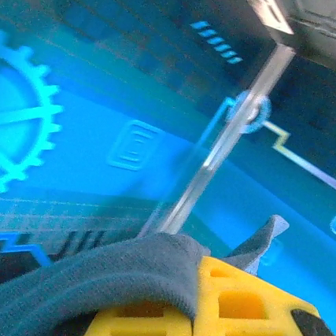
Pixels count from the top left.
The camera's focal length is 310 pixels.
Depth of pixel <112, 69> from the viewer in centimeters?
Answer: Its depth is about 53.8 centimetres.
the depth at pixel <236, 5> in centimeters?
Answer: That's 62.3 centimetres.
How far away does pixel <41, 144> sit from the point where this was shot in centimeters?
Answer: About 53.7 centimetres.
